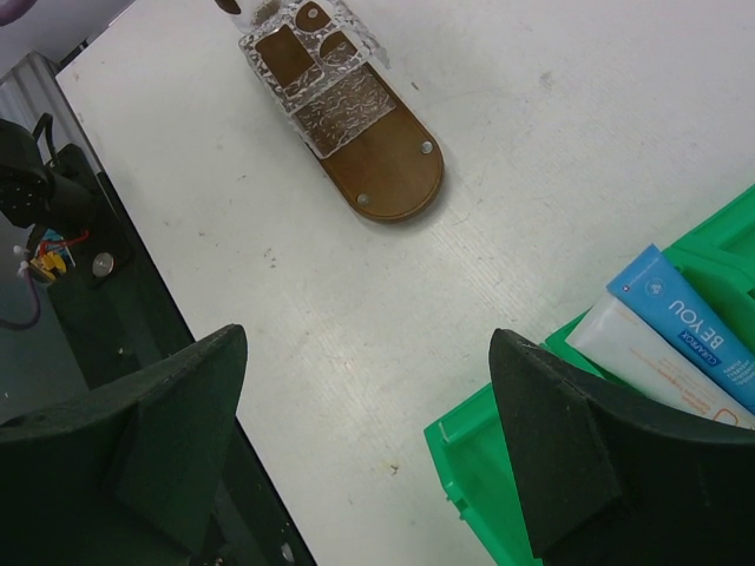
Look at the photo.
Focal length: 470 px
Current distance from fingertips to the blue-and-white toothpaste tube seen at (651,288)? Roughly 27.0 centimetres.
